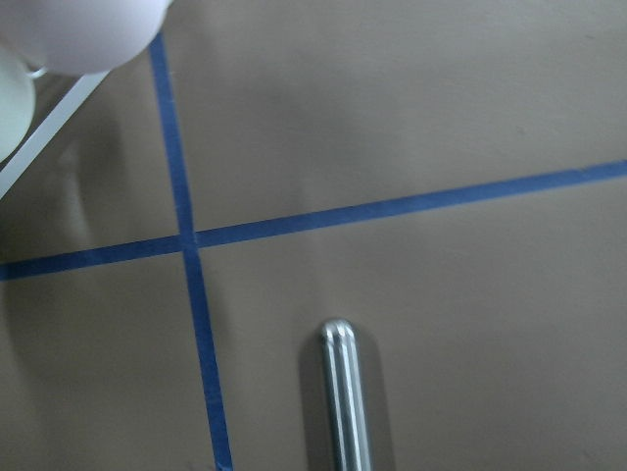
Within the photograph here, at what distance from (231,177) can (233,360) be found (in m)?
0.11

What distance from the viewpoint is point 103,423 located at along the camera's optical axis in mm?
262

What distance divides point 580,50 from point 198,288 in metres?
0.27

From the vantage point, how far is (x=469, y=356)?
0.867 feet

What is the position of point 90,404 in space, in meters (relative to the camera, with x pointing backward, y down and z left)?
(-0.262, 0.096, 0.129)

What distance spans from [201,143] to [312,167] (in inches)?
2.64

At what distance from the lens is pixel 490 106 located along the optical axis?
0.890 ft

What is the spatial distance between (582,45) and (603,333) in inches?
6.76

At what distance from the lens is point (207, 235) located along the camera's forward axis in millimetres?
267

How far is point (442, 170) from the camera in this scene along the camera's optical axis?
0.27 metres

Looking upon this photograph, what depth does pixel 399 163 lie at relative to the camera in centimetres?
27.0

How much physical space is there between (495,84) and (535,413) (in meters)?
0.19

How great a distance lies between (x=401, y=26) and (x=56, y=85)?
0.20 m

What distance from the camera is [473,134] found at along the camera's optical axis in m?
0.27

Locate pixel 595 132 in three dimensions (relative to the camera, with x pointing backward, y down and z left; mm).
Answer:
(-271, -63, -168)

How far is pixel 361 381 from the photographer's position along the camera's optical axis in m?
0.25

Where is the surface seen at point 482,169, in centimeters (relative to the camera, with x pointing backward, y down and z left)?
(-27.0, -4.1, -10.0)

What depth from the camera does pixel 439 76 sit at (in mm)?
272
